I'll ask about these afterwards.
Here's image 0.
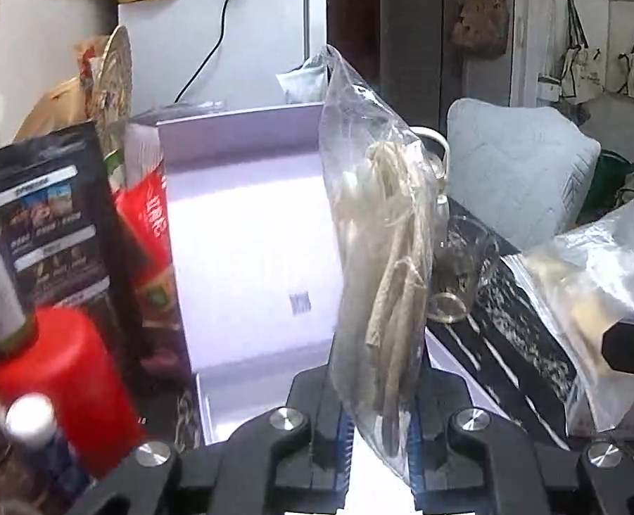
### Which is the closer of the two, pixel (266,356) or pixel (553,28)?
pixel (266,356)

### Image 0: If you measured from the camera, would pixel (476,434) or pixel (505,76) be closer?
pixel (476,434)

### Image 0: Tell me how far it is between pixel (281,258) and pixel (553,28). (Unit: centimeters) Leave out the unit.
199.3

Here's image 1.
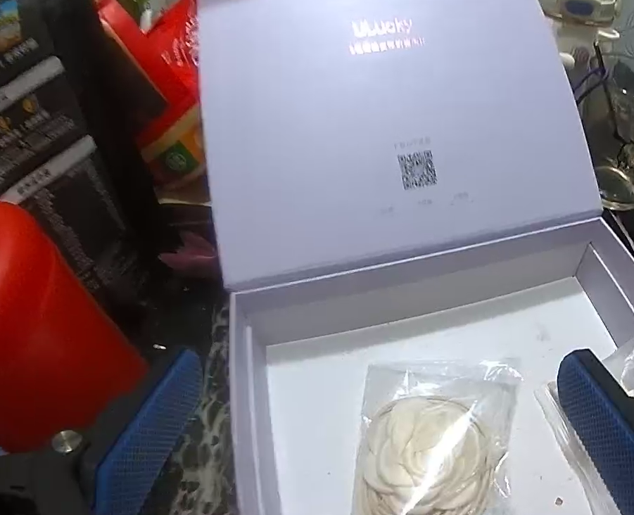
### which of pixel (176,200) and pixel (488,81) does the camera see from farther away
pixel (176,200)

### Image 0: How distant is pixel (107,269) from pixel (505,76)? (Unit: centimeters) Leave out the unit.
209.8

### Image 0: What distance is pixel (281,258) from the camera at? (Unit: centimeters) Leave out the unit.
41.9

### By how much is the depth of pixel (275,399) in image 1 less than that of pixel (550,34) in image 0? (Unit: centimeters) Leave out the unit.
139.9

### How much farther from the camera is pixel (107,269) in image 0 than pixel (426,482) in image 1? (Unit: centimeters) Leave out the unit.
18.3

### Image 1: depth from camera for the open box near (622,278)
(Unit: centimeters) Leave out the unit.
20.3

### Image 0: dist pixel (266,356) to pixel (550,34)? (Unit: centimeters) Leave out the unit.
204.4

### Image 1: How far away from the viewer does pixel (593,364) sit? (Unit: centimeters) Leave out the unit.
9.0

